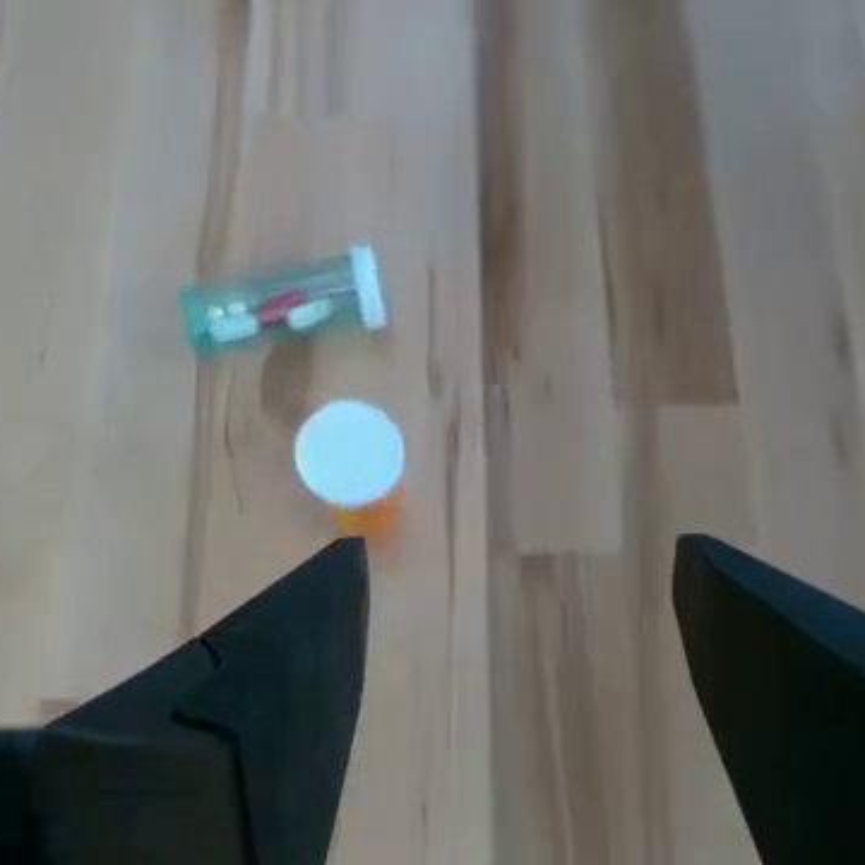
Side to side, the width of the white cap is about 1.1 in.
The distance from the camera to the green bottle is 10.2 in.
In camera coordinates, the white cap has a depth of 7.5 in.
